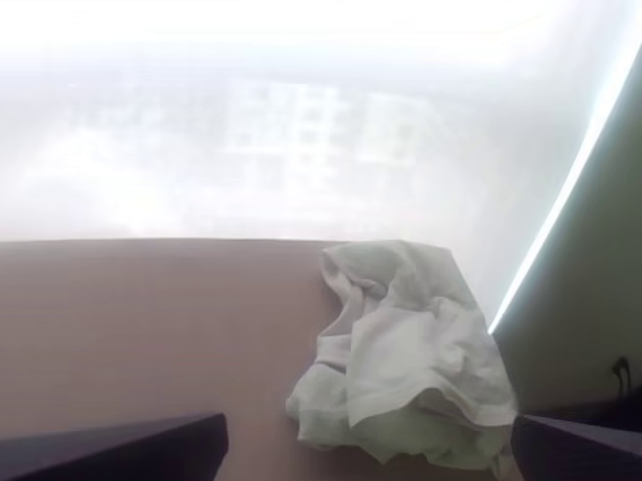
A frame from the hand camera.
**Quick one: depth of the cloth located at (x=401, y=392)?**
around 0.338 meters

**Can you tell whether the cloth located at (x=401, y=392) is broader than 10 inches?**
nope

